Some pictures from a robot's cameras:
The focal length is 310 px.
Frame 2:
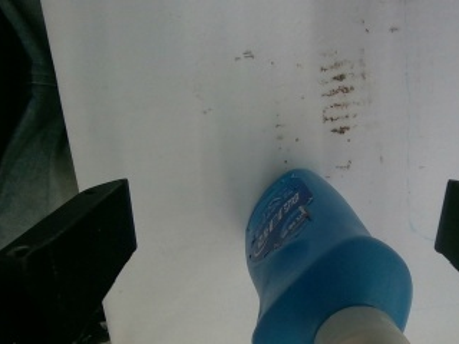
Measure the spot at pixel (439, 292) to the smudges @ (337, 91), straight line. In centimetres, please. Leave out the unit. 22.7
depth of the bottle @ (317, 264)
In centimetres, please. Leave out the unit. 13.1
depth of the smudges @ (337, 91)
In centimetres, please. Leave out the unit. 26.5
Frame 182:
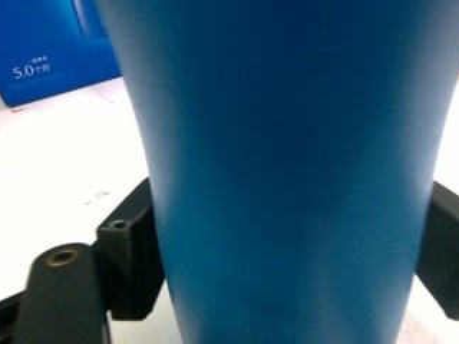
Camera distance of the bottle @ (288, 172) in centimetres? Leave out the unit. 4.4
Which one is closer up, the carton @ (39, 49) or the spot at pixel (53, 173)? spot at pixel (53, 173)
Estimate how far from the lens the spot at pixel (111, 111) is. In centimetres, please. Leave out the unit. 30.7
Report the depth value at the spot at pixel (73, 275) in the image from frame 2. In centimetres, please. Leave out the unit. 7.2
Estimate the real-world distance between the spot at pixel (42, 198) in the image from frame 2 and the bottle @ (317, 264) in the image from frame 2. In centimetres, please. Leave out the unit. 35.1
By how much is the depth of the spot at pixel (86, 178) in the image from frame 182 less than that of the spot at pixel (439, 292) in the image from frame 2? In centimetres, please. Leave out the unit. 7.2
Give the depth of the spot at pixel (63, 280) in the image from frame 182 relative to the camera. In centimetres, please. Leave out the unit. 6.0
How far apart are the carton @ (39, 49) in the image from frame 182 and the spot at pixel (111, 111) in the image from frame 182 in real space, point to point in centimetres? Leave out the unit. 9.7
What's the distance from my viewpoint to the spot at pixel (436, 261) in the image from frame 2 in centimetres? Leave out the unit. 29.0
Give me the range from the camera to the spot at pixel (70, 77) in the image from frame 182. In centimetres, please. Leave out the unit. 34.7
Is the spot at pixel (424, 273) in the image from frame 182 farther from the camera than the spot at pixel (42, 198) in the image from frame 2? No
